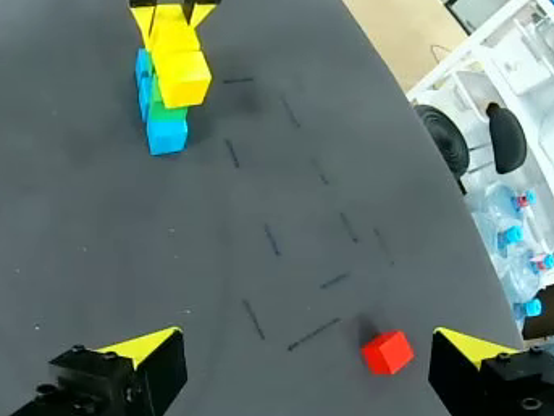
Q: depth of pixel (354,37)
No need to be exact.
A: Approximately 47 cm
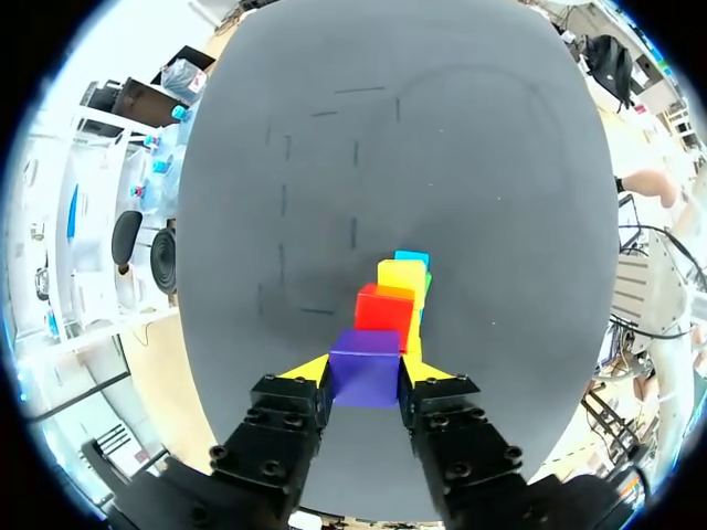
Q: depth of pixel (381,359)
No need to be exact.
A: Approximately 9 cm
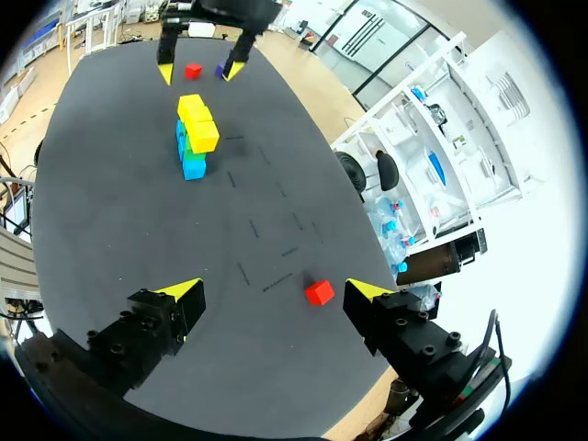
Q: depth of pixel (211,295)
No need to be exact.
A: Approximately 23 cm
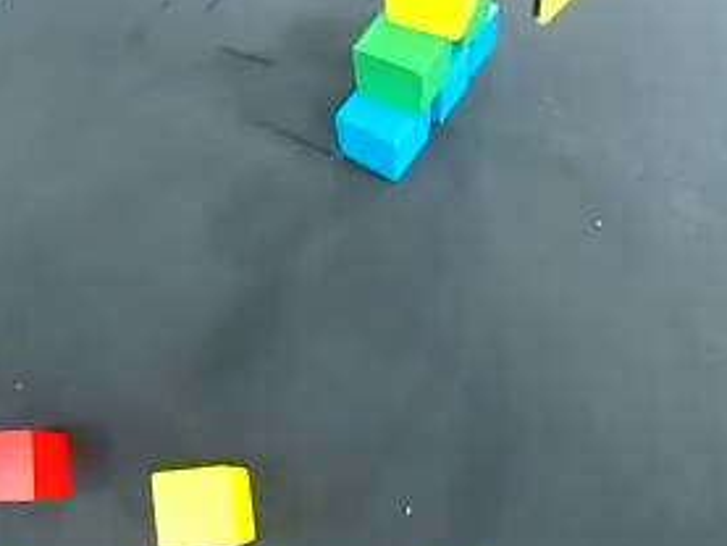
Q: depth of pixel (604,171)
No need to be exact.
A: Approximately 25 cm
